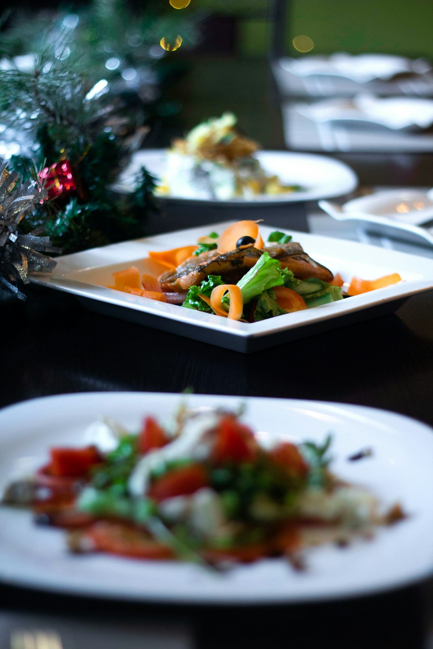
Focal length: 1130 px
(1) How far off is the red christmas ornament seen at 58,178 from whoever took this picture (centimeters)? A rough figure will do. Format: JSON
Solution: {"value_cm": 102}
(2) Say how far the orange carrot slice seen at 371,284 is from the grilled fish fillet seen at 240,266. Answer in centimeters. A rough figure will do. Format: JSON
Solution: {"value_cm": 11}
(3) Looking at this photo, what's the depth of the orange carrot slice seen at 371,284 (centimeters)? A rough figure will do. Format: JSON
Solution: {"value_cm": 89}
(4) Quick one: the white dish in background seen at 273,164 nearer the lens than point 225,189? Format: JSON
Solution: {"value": false}
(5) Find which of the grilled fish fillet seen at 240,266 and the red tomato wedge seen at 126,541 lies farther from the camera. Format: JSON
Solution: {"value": "grilled fish fillet"}
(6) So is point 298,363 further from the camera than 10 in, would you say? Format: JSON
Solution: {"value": true}
